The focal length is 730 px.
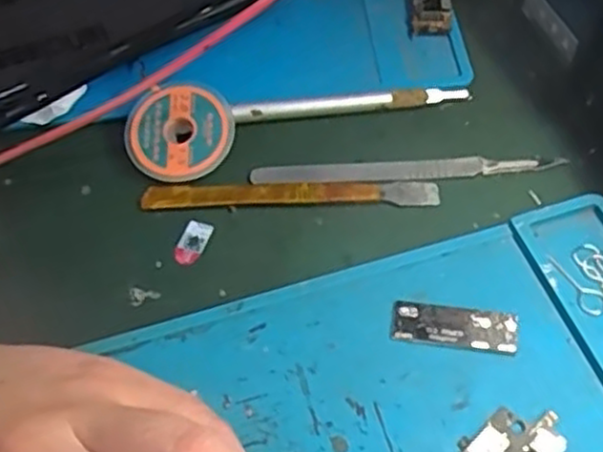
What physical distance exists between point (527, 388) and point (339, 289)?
74mm

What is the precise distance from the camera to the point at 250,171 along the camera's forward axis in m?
0.307

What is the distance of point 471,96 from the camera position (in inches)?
12.95

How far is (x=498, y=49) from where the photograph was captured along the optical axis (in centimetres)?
34.6

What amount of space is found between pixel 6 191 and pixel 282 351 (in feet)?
0.467

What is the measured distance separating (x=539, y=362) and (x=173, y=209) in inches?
6.00

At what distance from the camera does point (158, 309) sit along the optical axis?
0.897 ft

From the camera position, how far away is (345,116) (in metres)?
0.323

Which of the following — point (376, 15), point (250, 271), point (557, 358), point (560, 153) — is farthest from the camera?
point (376, 15)

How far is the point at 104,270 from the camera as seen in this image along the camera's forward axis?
0.933ft

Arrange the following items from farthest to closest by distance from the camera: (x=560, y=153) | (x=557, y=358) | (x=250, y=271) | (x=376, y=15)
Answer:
(x=376, y=15), (x=560, y=153), (x=250, y=271), (x=557, y=358)

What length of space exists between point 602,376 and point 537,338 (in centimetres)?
2.4

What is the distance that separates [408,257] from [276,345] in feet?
0.203

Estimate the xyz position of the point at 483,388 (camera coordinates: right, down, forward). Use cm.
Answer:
(6.2, 5.5, 24.8)

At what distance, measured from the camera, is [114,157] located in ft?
1.030

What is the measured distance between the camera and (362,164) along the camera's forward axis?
0.308 m

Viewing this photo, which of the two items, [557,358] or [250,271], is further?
[250,271]

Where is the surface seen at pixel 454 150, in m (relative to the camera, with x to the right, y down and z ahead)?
(0.065, -0.032, 0.313)

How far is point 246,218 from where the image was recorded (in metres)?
0.298

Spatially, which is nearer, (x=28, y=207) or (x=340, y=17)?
(x=28, y=207)

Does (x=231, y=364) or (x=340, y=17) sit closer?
(x=231, y=364)

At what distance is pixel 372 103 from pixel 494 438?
0.152 m

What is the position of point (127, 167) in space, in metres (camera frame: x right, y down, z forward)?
(-0.074, -0.025, 0.312)
